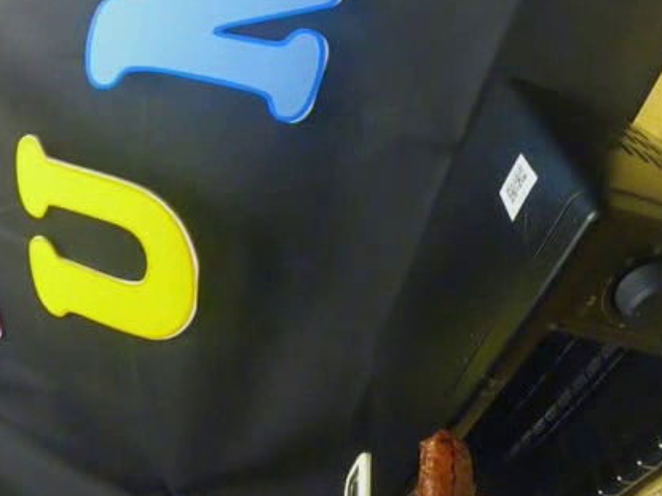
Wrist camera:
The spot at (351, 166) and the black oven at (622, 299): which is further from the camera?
The spot at (351, 166).
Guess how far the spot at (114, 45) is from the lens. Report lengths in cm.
52.8 centimetres.
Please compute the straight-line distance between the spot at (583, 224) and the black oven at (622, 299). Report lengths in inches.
1.8 inches.
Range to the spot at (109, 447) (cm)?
81.9 centimetres.
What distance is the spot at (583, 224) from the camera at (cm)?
19.0 centimetres.
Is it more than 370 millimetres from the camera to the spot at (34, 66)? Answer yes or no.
Yes.
